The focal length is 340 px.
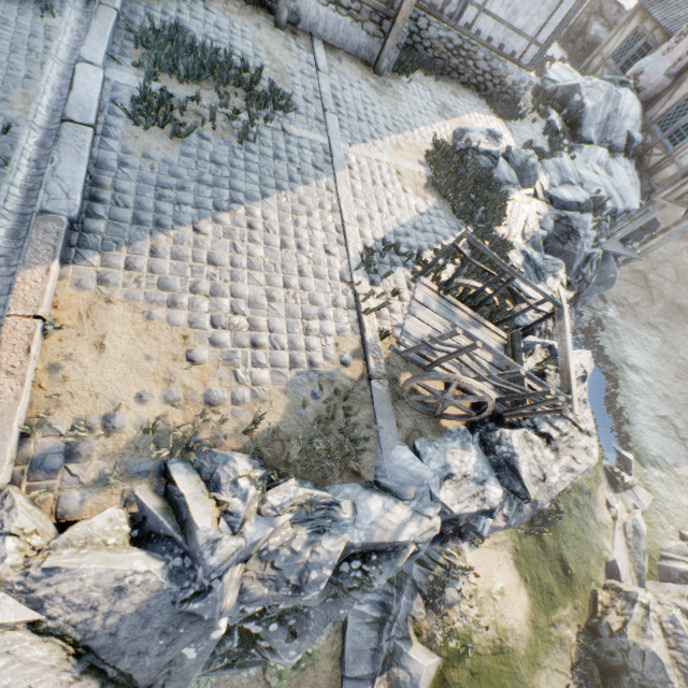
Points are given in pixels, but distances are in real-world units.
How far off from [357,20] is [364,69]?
948mm

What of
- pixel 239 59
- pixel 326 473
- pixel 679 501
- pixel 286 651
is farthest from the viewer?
pixel 679 501

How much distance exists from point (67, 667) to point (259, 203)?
5.65 metres

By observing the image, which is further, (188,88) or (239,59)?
(239,59)

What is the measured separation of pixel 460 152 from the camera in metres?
8.75

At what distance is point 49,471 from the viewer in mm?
3191

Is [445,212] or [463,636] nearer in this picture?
[445,212]

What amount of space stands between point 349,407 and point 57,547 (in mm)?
3120

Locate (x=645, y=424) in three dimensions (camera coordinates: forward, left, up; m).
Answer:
(23.09, -20.24, -5.38)

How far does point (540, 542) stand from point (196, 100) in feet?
61.2

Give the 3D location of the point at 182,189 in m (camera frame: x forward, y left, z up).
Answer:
(5.09, 2.40, 2.28)

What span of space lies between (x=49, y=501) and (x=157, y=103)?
18.5 feet

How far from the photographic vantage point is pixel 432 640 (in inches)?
406

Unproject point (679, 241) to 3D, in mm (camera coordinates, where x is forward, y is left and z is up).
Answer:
(31109, -30380, 9284)

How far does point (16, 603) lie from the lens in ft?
8.55

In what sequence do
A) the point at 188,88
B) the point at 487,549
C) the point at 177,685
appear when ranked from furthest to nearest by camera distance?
the point at 487,549, the point at 188,88, the point at 177,685

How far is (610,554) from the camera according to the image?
16.5 metres

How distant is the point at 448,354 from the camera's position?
3881 millimetres

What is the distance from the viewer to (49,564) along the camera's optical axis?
2.73 m

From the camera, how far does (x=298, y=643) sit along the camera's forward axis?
16.7ft

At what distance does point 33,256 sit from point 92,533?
2.97 meters

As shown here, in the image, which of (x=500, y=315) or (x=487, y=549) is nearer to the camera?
(x=500, y=315)

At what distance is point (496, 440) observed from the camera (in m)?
4.95
